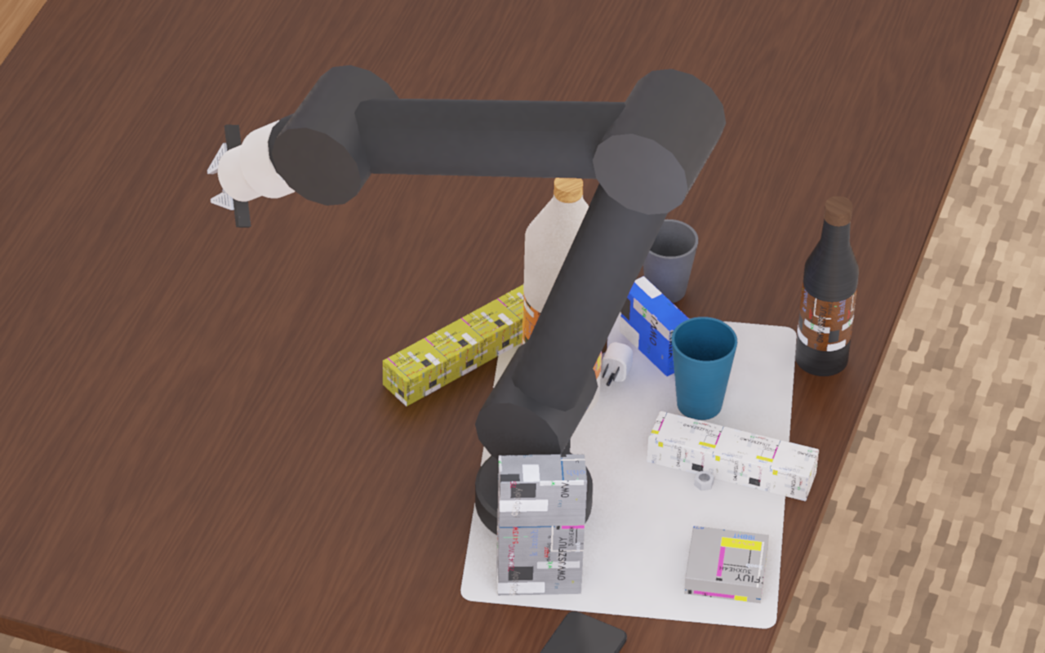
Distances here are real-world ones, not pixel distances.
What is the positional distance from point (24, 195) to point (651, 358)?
0.778m

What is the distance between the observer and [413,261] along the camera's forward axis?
3995 millimetres

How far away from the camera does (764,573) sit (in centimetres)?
365.3

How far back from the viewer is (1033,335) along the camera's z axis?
16.349 ft

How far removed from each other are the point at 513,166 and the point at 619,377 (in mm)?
573

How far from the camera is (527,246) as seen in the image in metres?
3.674

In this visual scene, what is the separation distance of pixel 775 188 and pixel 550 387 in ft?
2.189

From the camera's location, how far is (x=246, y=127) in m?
4.160

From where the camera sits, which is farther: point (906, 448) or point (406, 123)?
point (906, 448)

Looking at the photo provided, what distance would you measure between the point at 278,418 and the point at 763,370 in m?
0.547

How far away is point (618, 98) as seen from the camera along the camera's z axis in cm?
421.4

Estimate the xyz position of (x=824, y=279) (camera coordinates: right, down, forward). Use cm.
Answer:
(33.1, -5.1, 377.6)

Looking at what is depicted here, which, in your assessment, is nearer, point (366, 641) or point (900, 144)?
point (366, 641)

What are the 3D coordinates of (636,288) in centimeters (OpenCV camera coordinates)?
(12.8, -4.3, 386.6)

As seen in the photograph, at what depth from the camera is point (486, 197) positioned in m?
4.079

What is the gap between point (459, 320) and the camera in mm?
3869

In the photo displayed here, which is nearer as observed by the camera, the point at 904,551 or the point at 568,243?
the point at 568,243
